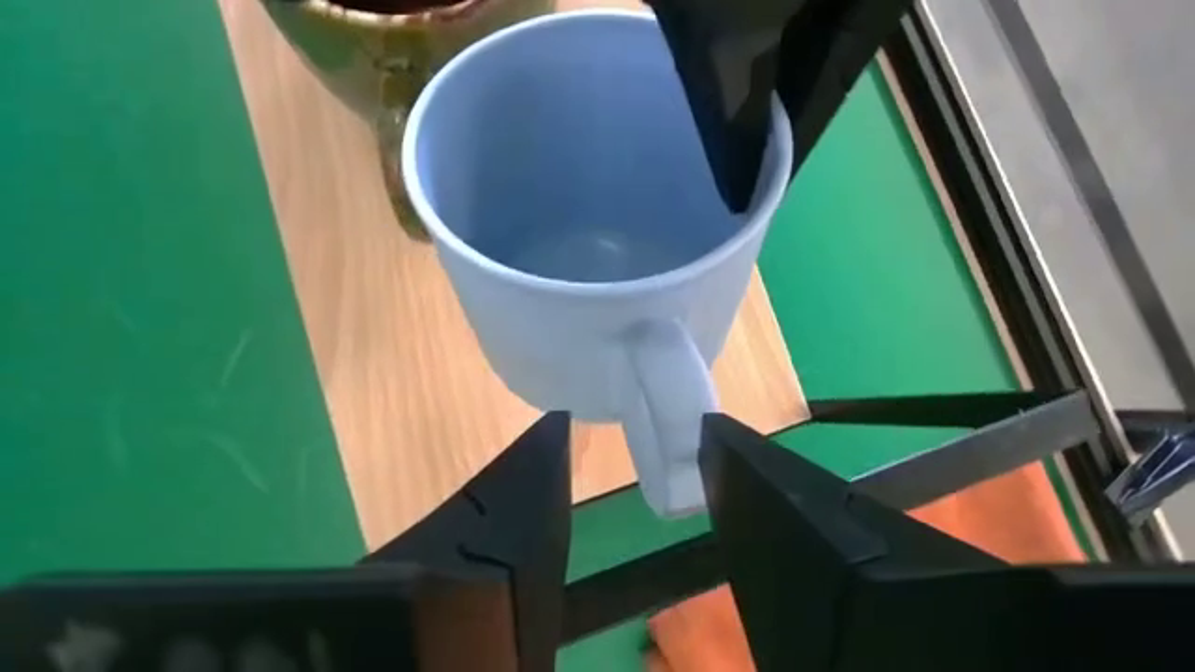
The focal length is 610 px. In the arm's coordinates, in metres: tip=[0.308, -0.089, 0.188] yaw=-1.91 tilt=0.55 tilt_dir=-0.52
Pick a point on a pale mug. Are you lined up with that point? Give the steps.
Pale mug: at (594, 249)
Going straight down, the gripper lands at: (648, 440)
Error right in the image ~ -0.003 m
Error up in the image ~ 0.060 m
Image right, in the arm's axes = (cos(yaw), sin(yaw)) = (cos(-1.91), sin(-1.91)) = (-0.333, -0.943)
Image up, in the arm's axes = (-sin(yaw), cos(yaw)) = (0.943, -0.333)
Move = error right * image right + error up * image up = -0.003 * (-0.333, -0.943) + 0.060 * (0.943, -0.333) = (0.058, -0.017) m
Target = tip + move = (0.308, -0.089) + (0.058, -0.017) = (0.366, -0.106) m
Length of the move = sqrt(0.058**2 + (-0.017)**2) = 0.060 m
Lined up (within 0.02 m)? 0.060 >= 0.02, so no
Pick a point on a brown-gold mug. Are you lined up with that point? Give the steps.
Brown-gold mug: at (376, 45)
Going straight down, the gripper lands at: (648, 440)
Error right in the image ~ -0.065 m
Error up in the image ~ 0.103 m
Image right, in the arm's axes = (cos(yaw), sin(yaw)) = (cos(-1.91), sin(-1.91)) = (-0.333, -0.943)
Image up, in the arm's axes = (-sin(yaw), cos(yaw)) = (0.943, -0.333)
Move = error right * image right + error up * image up = -0.065 * (-0.333, -0.943) + 0.103 * (0.943, -0.333) = (0.119, 0.027) m
Target = tip + move = (0.308, -0.089) + (0.119, 0.027) = (0.427, -0.062) m
Length of the move = sqrt(0.119**2 + 0.027**2) = 0.122 m
Lined up (within 0.02 m)? 0.122 >= 0.02, so no
